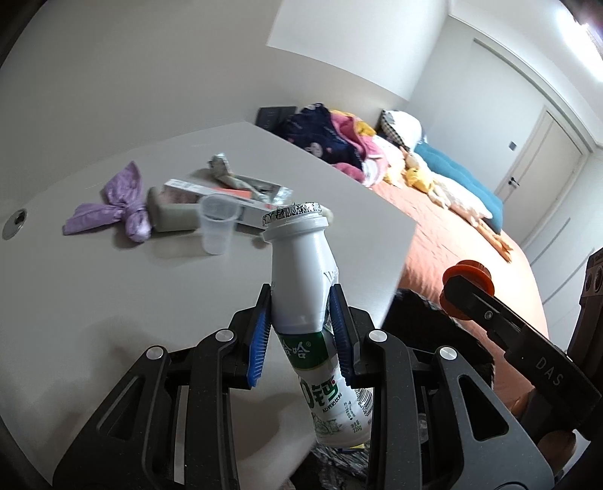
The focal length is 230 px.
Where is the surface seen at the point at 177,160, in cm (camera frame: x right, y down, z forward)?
(-22.0, -14.0, 34.6)

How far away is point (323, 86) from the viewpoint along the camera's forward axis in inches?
28.79

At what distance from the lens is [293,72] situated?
55.7 centimetres

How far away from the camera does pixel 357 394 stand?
10.4 centimetres

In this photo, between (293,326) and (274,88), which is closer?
(293,326)

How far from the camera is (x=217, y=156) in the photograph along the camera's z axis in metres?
0.317

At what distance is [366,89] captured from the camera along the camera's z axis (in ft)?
3.468

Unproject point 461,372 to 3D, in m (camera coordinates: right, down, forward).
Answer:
(0.051, 0.043, 0.054)

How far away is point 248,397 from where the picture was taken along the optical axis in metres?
0.157

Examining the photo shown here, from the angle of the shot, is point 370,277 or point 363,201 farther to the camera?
point 363,201

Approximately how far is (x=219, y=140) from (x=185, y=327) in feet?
1.301

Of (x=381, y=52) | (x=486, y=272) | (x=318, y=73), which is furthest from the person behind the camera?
(x=381, y=52)

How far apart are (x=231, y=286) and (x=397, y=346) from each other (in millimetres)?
188

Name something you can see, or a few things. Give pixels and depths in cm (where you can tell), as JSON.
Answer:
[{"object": "purple bag", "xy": [116, 210], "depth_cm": 21.1}, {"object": "orange cap", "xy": [467, 274], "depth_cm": 13.1}, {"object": "long carton", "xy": [252, 215], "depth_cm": 27.1}, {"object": "grey table", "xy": [112, 301], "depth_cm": 16.3}, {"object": "white drink bottle", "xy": [301, 271], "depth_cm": 10.0}, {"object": "clear plastic cup", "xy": [216, 225]}]

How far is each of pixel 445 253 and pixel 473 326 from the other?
1.239 ft

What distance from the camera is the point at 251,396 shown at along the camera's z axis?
0.520 ft

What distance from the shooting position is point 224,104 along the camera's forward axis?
45.9cm
